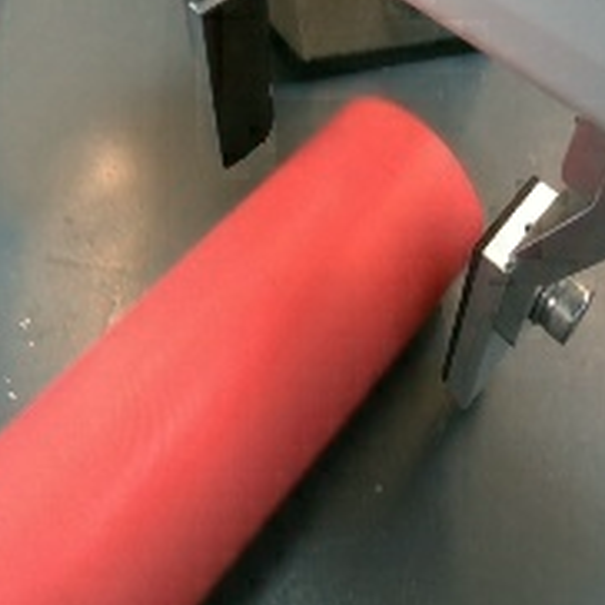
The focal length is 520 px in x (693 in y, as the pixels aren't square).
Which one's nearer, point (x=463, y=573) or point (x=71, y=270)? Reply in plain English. point (x=463, y=573)
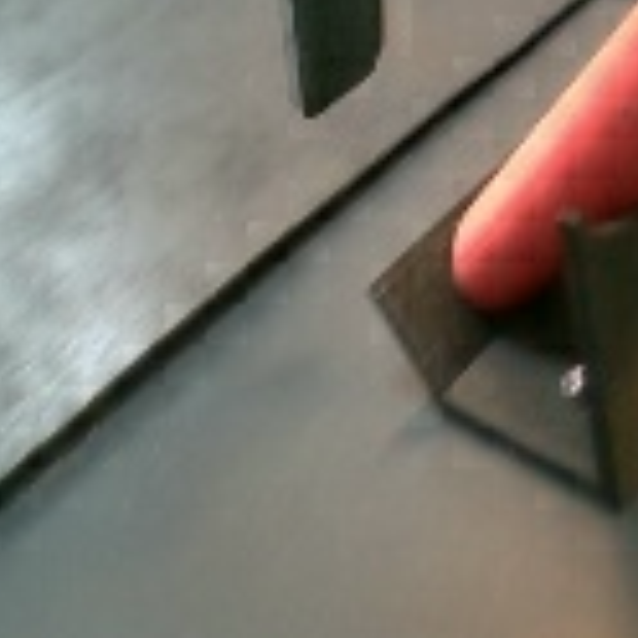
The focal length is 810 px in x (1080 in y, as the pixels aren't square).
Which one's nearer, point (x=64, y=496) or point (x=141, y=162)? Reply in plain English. point (x=64, y=496)
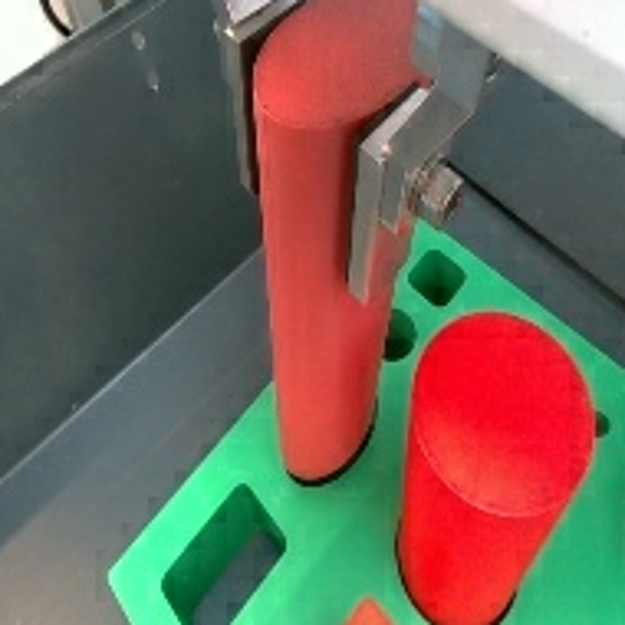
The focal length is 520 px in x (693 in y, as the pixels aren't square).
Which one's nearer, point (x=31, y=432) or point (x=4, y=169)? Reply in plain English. point (x=4, y=169)
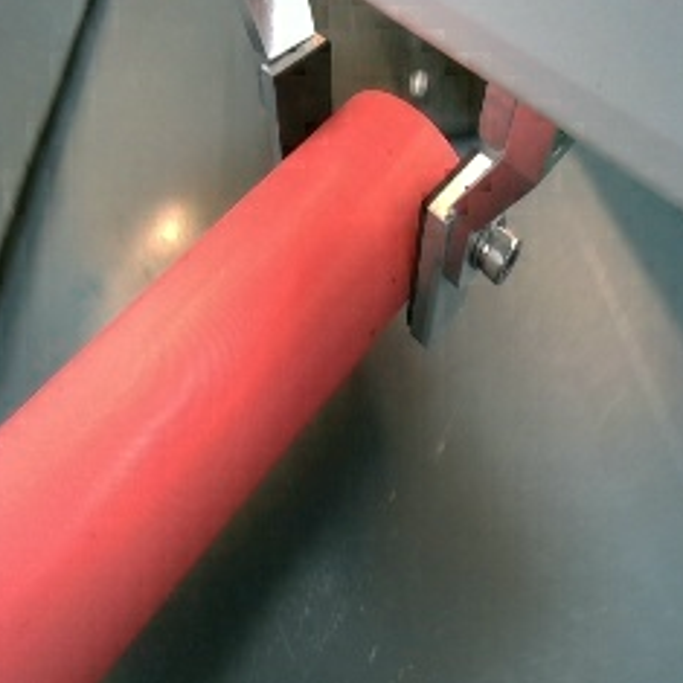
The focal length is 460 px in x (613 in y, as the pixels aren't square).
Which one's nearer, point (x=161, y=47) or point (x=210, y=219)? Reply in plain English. point (x=210, y=219)
